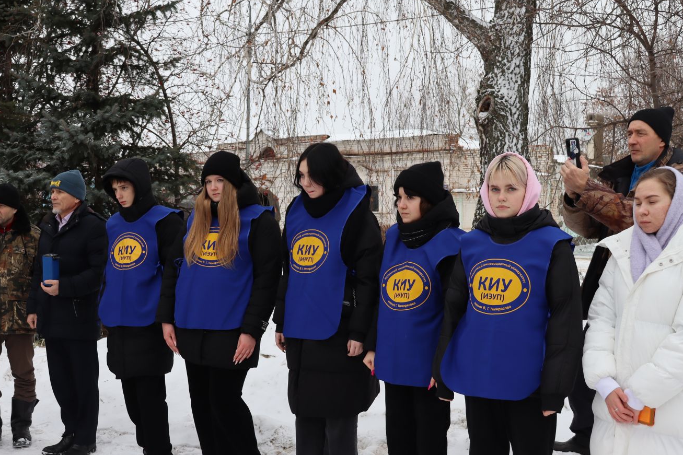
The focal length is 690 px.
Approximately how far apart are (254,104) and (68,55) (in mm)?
3936

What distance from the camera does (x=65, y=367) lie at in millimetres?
4741

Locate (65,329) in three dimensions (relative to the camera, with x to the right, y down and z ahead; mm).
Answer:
(-1887, 696, 4611)

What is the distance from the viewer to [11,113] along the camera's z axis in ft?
28.3

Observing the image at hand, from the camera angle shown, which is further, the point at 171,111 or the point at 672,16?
the point at 171,111

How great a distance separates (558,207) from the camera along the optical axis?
11.1 m

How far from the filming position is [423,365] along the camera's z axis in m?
3.33

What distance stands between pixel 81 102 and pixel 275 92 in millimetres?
3744

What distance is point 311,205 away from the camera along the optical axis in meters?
3.78

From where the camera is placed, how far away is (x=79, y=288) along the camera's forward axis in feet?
15.0

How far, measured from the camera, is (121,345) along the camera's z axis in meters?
4.28

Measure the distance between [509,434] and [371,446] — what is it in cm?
177

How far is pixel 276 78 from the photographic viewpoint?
5.33 m

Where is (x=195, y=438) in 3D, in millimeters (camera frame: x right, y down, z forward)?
(-1086, 1563, 5025)

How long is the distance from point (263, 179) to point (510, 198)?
17.2 ft

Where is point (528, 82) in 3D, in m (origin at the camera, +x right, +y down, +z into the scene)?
(1.51, -1.17, 5.77)

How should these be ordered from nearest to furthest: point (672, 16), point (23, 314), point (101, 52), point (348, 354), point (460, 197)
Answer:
point (348, 354) → point (23, 314) → point (672, 16) → point (101, 52) → point (460, 197)

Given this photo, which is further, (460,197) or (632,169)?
(460,197)

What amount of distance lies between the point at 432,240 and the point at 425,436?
3.19 feet

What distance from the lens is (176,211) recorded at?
442 centimetres

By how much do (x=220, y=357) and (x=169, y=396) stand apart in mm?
2188

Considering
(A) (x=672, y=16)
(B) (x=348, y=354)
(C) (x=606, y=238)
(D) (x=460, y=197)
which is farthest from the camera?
(D) (x=460, y=197)
